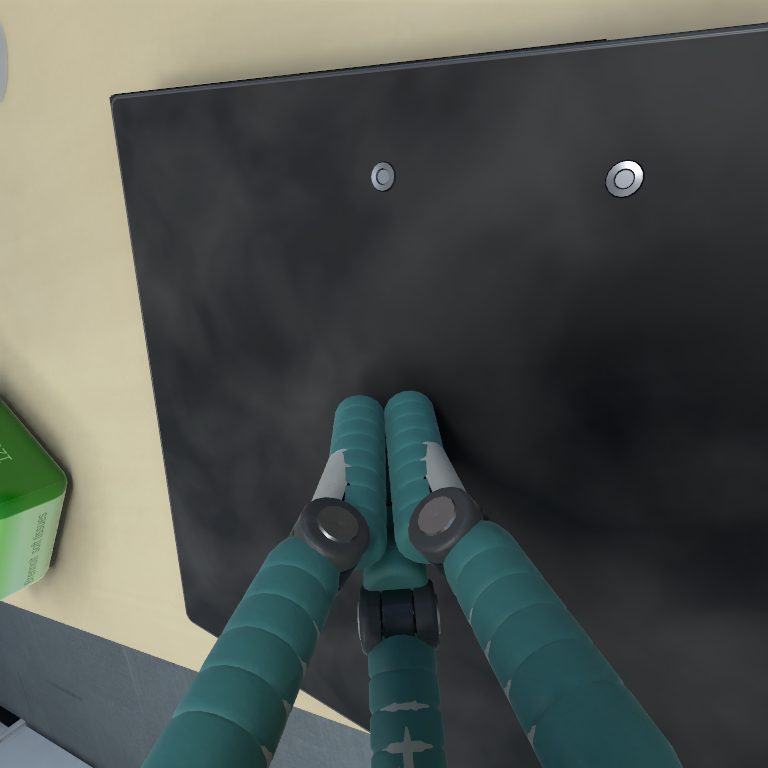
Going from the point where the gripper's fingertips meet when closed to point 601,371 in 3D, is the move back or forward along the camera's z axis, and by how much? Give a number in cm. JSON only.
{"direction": "back", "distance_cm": 1.9}

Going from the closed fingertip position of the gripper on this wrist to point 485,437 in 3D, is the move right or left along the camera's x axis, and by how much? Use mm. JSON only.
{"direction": "right", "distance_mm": 27}

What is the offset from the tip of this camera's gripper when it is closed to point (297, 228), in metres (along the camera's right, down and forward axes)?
(-0.026, -0.062, 0.011)

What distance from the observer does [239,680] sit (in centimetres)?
6.1

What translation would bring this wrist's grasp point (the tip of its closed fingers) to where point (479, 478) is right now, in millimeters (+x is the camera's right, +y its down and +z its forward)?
(26, 10, 6)

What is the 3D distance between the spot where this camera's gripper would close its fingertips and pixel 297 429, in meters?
0.047

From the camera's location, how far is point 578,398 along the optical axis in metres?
0.115

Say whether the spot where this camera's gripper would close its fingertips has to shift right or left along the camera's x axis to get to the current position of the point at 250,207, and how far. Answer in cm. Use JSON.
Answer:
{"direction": "left", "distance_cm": 4.1}

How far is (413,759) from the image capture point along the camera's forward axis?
0.271ft

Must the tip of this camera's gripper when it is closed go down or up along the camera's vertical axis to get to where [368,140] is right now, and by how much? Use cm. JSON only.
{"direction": "up", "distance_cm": 7.8}

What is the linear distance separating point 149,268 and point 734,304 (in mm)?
179

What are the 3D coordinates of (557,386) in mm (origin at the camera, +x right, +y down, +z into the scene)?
(42, 1, 116)

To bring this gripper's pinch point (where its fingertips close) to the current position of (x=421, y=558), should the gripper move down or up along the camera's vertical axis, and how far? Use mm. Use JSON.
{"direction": "down", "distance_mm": 19}

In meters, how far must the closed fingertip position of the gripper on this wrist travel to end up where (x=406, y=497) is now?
0.032

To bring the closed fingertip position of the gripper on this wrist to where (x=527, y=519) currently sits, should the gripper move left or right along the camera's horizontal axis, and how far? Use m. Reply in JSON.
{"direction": "right", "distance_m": 0.038}

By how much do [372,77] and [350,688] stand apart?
0.212m

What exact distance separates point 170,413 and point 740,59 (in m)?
0.202

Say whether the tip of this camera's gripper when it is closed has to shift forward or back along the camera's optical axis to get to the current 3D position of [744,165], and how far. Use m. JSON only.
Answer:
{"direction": "back", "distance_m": 0.042}

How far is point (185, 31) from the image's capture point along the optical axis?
167mm

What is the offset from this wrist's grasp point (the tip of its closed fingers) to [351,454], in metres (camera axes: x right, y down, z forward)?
(-0.008, 0.000, -0.020)
